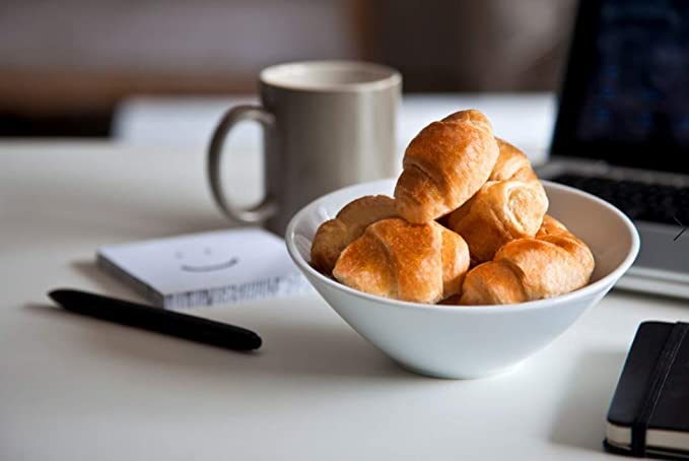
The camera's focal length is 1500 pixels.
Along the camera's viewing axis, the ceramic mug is 968 mm out.
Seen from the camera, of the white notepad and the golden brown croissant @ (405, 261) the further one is the white notepad.
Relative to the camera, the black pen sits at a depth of 839 mm.
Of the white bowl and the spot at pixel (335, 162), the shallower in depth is the white bowl.
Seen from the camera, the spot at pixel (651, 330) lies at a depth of 793 mm.
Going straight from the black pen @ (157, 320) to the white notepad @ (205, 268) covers 87 mm.
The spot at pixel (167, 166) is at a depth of 1200 mm.
